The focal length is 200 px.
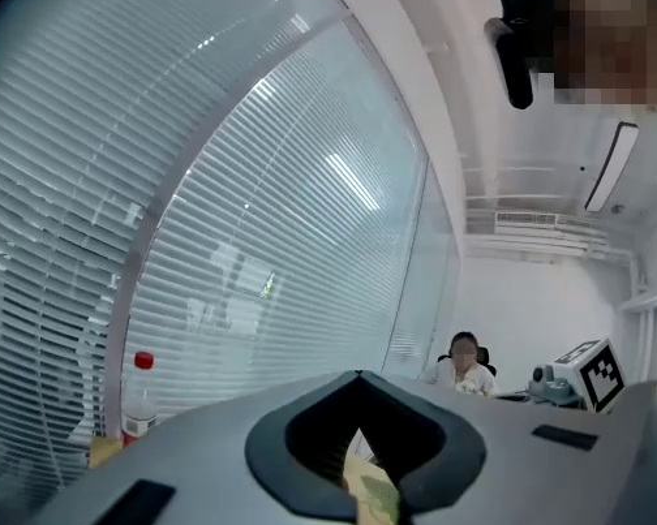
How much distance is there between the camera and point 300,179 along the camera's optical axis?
1.811ft

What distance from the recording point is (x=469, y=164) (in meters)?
2.057

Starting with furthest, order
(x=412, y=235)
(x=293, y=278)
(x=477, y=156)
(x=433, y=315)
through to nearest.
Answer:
1. (x=477, y=156)
2. (x=433, y=315)
3. (x=412, y=235)
4. (x=293, y=278)

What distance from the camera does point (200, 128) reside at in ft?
1.167

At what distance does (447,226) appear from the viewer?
5.819 feet

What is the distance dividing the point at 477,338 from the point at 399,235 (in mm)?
2310

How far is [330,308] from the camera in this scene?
0.659 m

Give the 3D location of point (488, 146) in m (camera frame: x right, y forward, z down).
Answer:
(1.832, 1.710, -1.446)

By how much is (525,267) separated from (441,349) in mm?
1888

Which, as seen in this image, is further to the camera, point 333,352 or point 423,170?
point 423,170

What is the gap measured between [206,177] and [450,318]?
9.180ft

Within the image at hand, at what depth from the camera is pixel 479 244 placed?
2.417 metres

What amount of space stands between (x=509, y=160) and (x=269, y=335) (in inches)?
117.95

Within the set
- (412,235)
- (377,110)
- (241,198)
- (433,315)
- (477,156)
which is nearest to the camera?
(241,198)

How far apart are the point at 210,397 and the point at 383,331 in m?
0.793

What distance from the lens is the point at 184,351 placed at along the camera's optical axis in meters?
0.354

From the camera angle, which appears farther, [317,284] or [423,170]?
[423,170]

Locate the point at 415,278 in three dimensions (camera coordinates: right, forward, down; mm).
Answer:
(562, 1191, 98)

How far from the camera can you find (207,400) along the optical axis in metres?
0.374

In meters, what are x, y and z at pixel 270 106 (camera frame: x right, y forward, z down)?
(-0.168, 0.462, -0.424)

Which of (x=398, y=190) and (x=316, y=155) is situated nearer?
(x=316, y=155)

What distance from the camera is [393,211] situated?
0.936 m

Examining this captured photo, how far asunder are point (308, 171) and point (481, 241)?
9.533 feet
